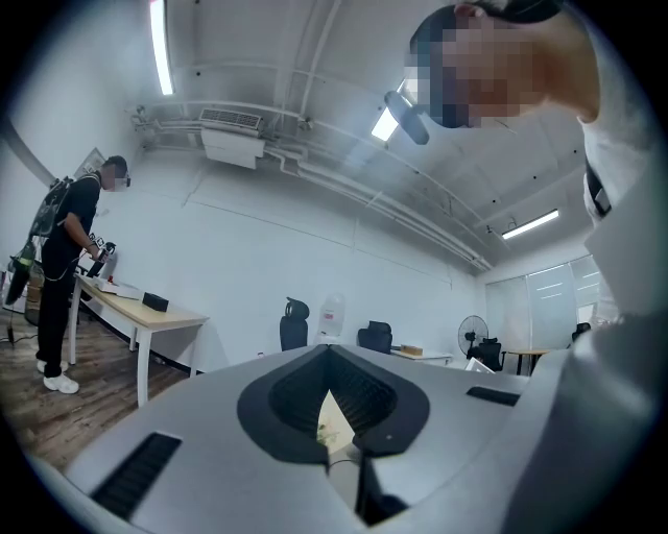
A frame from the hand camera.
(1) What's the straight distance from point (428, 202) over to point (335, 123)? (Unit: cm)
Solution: Just about 240.1 cm.
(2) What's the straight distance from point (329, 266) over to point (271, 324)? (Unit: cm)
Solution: Just about 106.4 cm.
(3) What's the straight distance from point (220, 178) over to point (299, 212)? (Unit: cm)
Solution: Just about 140.2 cm.
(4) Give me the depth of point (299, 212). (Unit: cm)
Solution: I'd say 226.2 cm.
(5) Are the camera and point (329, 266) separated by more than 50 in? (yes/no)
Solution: Yes.
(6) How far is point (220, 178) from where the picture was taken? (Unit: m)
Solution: Somewhere near 1.971 m.
